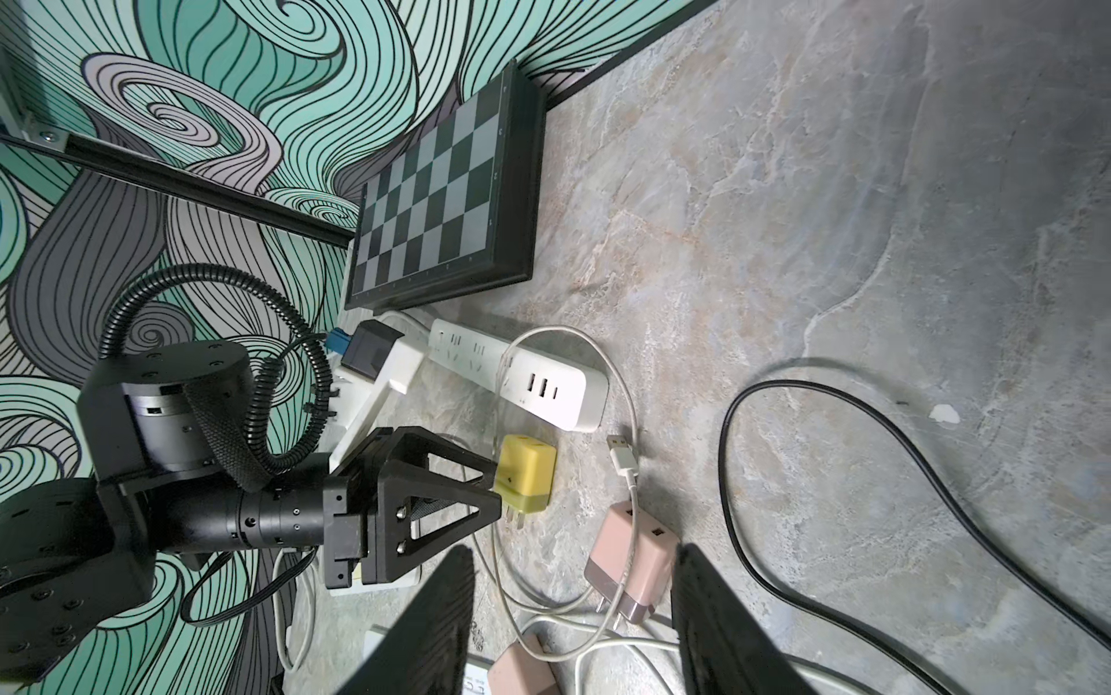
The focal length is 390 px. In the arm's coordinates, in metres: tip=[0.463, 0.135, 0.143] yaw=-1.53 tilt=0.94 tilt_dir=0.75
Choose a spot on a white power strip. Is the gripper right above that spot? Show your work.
White power strip: pixel (553, 387)
Going straight down, the gripper lands at: (757, 495)
Error right in the picture ~ -0.123 m
Error up in the picture ~ 0.056 m
Picture right, in the arm's axes = (cos(yaw), sin(yaw)) = (cos(-1.53), sin(-1.53)) = (0.041, -0.999)
Picture up, in the arm's axes = (-sin(yaw), cos(yaw)) = (0.999, 0.041)
Move = error right * picture right + error up * picture up = -0.123 * (0.041, -0.999) + 0.056 * (0.999, 0.041) = (0.051, 0.125) m
Goal = tip + move = (0.463, 0.135) + (0.051, 0.125) = (0.514, 0.260) m
Distance to move = sqrt(0.051**2 + 0.125**2) = 0.135 m
Lined up (within 0.02 m)? 0.135 >= 0.02, so no
